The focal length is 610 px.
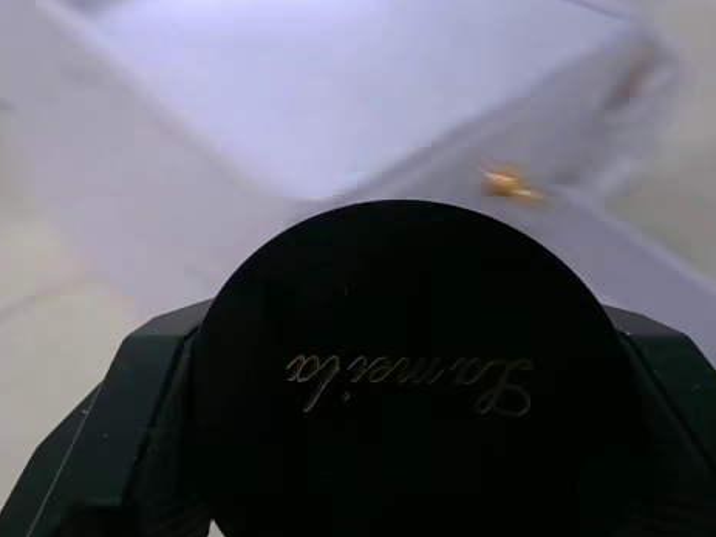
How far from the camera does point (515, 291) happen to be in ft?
0.241

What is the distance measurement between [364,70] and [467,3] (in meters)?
0.071

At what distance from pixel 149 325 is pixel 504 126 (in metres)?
0.142

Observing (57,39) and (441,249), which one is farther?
(57,39)

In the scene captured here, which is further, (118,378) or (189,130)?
(189,130)

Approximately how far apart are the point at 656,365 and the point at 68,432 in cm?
6.5

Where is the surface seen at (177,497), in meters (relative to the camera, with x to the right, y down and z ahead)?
(-0.020, 0.026, 0.067)

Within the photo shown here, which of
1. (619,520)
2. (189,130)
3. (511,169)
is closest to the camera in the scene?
(619,520)

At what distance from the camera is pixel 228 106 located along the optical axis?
0.166 meters

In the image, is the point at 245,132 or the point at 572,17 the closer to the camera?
the point at 245,132

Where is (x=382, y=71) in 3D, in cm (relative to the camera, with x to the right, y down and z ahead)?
(0.7, -6.1, 18.8)

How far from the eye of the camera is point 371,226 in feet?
0.249

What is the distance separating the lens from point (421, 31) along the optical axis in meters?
0.211

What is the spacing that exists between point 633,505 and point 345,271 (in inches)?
1.72

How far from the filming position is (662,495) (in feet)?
0.217

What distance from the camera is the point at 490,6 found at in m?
0.231

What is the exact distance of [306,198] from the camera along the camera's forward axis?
0.139 metres

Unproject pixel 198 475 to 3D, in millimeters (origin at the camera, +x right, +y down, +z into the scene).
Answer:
(-18, 23, 66)

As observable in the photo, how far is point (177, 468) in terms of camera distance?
0.219 feet

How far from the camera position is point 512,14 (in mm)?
227

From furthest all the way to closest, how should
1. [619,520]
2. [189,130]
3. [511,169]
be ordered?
[511,169] → [189,130] → [619,520]

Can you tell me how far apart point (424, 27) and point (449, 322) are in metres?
0.170

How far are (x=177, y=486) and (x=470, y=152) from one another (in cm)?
13.8
